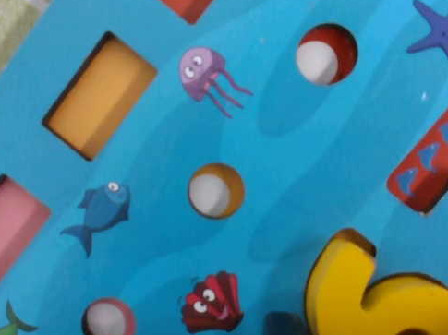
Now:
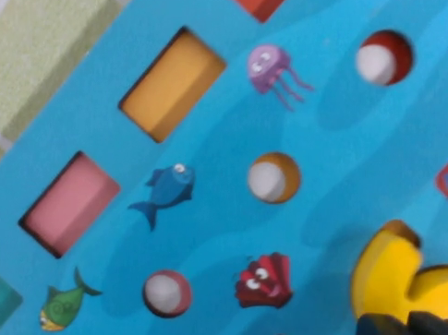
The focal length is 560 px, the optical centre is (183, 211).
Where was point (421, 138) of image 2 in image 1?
[370, 140]
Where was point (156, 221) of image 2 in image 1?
[92, 245]
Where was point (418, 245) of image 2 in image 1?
[372, 254]
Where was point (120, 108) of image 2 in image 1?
[45, 125]
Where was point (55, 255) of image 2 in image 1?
out of view
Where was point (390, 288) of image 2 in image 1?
[346, 304]
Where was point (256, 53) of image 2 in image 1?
[188, 58]
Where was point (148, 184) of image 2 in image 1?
[80, 206]
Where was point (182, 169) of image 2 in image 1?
[116, 187]
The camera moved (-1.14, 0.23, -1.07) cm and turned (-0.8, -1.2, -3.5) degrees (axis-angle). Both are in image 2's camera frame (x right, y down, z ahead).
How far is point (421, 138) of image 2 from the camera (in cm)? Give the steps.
Match in image 1: (370, 140)
Lens distortion: small
Without the rotation = (370, 140) rotated by (0.8, 1.2, 3.5) degrees = (388, 144)
Shift in x = 388 - 421 = -33 px
Pixels from centre = 388 - 183 = 205 px
Depth = (focal length * move right - pixels from centre * move ahead) / shift = (560 * (-1.14) - 205 * (-1.07)) / (-33) = (-638.4 - (-219.35)) / (-33) = -419.05 / (-33) = 12.7 cm
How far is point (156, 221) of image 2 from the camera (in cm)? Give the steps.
Match in image 1: (92, 245)
Lens distortion: small
Without the rotation = (92, 245) rotated by (0.8, 1.2, 3.5) degrees = (102, 232)
Shift in x = 102 - 156 = -54 px
Pixels from centre = 102 - 183 = -81 px
Depth = (focal length * move right - pixels from centre * move ahead) / shift = (560 * (-1.14) - (-81) * (-1.07)) / (-54) = (-638.4 - 86.67) / (-54) = -725.07 / (-54) = 13.4 cm
